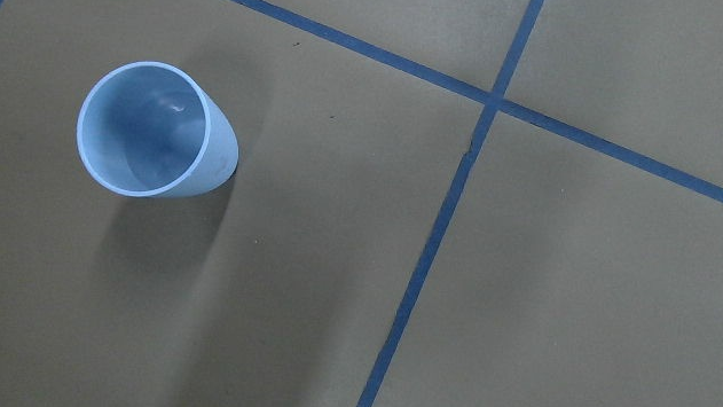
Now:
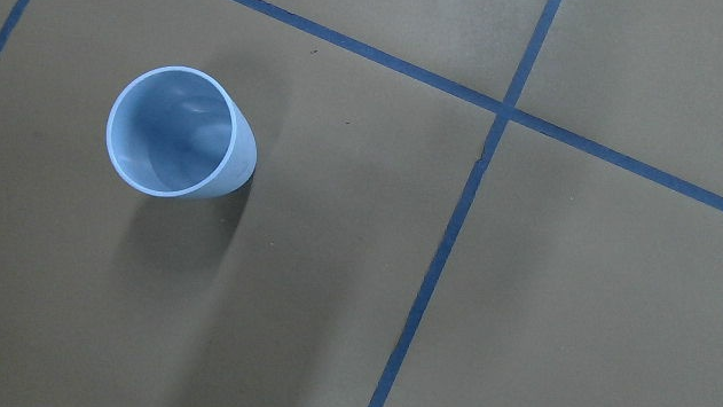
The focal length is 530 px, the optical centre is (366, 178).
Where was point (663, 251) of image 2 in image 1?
[658, 243]
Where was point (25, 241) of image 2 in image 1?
[5, 243]
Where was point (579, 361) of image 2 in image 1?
[572, 357]
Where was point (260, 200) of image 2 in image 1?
[243, 197]
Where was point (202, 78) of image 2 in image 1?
[175, 73]
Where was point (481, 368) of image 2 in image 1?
[472, 366]
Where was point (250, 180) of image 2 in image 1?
[232, 178]
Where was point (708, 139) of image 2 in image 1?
[704, 127]
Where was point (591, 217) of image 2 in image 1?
[584, 209]
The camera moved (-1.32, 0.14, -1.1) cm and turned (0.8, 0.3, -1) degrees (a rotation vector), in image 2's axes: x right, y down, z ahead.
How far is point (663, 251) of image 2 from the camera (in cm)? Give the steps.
In image 1: (658, 243)
Lens distortion: small
Corrected for the turn = (658, 243) rotated by (-0.8, -0.3, 1) degrees = (654, 255)
Shift in x = 654 - 663 = -9 px, too small to triangulate
Depth by eye ≈ 40.1 cm
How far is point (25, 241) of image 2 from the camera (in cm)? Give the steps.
In image 1: (5, 243)
Lens distortion: small
Corrected for the turn = (5, 243) rotated by (-0.8, -0.3, 1) degrees = (-1, 244)
Shift in x = -1 - 25 = -26 px
Pixels from centre = -1 - 366 = -367 px
Depth = (focal length * move right - pixels from centre * move ahead) / shift = (530 * (-1.32) - (-367) * (-1.1)) / (-26) = (-699.6 - 403.7) / (-26) = -1103.3 / (-26) = 42.4 cm
